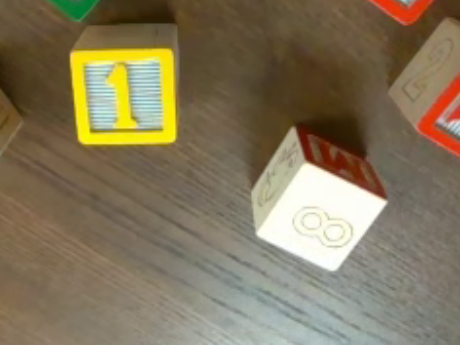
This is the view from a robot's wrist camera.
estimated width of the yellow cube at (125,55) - 3.1 centimetres
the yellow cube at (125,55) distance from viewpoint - 18.3 centimetres
